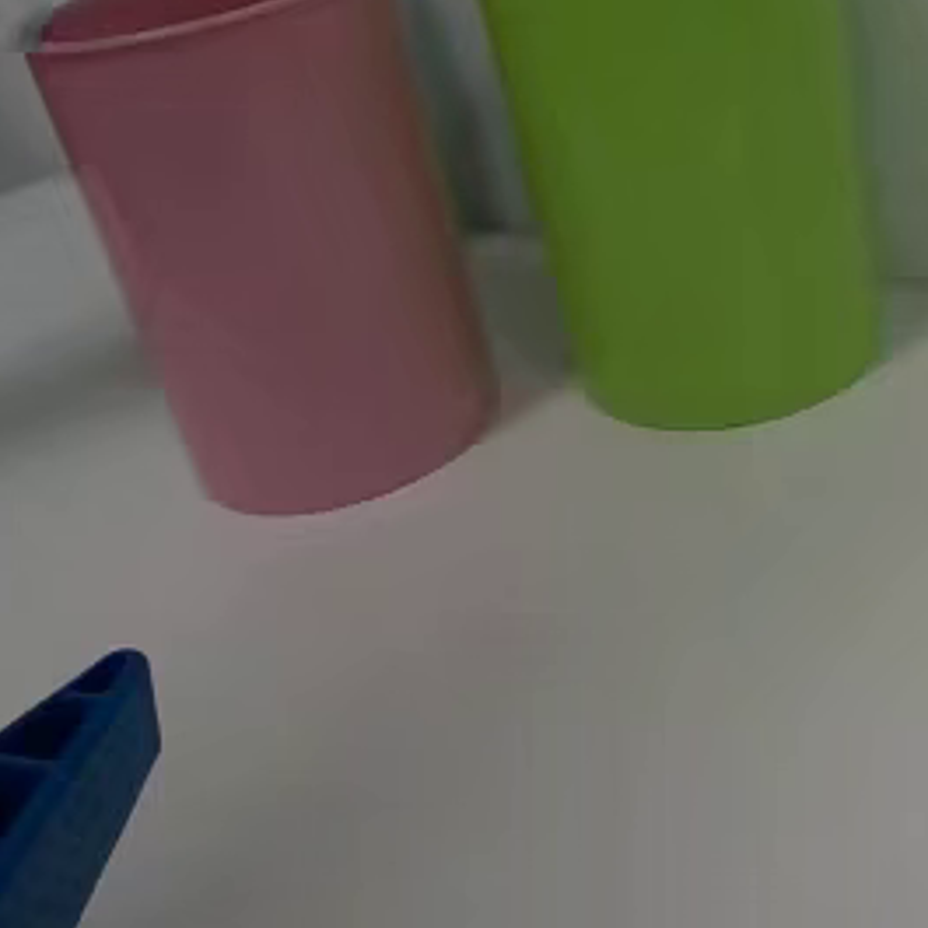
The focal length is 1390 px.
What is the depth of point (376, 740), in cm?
46.1
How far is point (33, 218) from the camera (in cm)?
104.4
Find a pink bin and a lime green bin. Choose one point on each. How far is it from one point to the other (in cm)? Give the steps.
Pink bin: pixel (267, 225), depth ≈ 54.4 cm
Lime green bin: pixel (688, 138), depth ≈ 52.9 cm
Gap in the image plane ≈ 16.8 cm
Depth gap = 54.4 - 52.9 = 1.5 cm
Straight-line distance = sqrt(gap in the image plane^2 + depth gap^2) = sqrt(16.8^2 + 1.5^2) = 16.9 cm
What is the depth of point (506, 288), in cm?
79.2
